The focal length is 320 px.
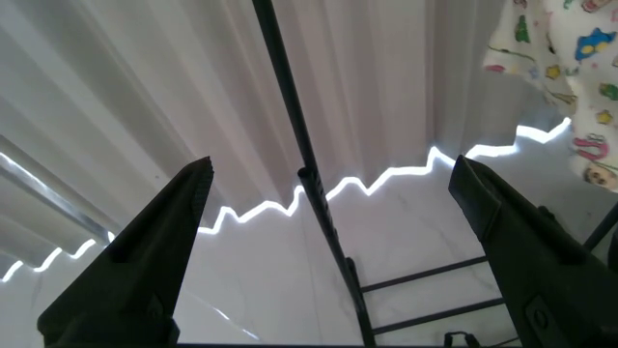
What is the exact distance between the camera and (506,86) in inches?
44.54

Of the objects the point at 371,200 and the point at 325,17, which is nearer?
the point at 325,17

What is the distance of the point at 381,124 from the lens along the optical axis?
120.7cm

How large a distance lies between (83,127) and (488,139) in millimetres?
1506

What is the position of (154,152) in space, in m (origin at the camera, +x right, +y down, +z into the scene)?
(-0.545, -0.089, 1.129)

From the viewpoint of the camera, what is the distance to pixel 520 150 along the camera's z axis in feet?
4.187

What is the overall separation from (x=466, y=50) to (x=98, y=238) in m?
1.706

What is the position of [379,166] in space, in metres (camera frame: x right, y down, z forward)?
(0.311, -0.043, 1.344)

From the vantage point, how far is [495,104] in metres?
1.180

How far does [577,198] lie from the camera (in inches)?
43.68

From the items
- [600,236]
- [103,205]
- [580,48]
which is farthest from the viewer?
[103,205]

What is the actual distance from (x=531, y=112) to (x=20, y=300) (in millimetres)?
2344

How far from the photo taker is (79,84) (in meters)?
0.899

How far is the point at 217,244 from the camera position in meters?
1.334

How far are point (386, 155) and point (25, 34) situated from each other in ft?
3.975

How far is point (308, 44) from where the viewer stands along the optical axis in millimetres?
947

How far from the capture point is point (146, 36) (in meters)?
0.839

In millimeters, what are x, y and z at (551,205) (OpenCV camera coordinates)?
(884, 102, 1115)

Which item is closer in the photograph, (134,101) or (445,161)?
(134,101)

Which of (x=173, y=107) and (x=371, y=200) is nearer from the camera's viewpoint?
(x=173, y=107)

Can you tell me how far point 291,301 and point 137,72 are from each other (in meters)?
0.892

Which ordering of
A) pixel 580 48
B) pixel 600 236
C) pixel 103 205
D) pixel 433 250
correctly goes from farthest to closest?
pixel 103 205
pixel 433 250
pixel 600 236
pixel 580 48

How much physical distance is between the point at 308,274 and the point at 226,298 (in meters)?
0.324
